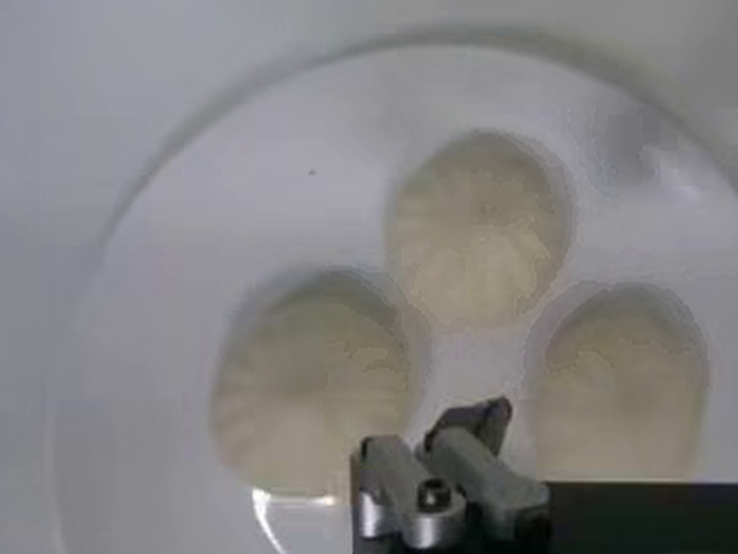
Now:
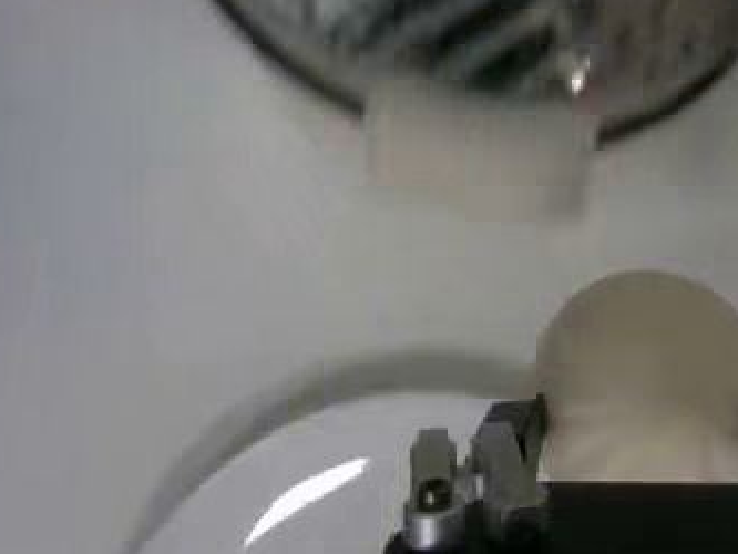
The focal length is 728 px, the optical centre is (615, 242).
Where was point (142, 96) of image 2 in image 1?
out of view
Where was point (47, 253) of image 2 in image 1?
out of view
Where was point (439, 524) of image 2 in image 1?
on the gripper
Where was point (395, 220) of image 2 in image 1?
out of view
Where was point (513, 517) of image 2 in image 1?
on the gripper
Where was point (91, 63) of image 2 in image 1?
out of view
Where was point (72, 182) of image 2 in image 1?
out of view
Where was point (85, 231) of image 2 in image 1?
out of view
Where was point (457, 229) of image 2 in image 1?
out of view
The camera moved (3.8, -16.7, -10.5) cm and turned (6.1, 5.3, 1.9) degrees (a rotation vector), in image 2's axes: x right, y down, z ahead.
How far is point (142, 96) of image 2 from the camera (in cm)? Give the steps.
In image 1: out of view, so can't triangulate
Depth by eye ~ 44.0 cm
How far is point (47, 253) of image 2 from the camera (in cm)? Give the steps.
In image 1: out of view, so can't triangulate
Depth by eye ~ 41.3 cm
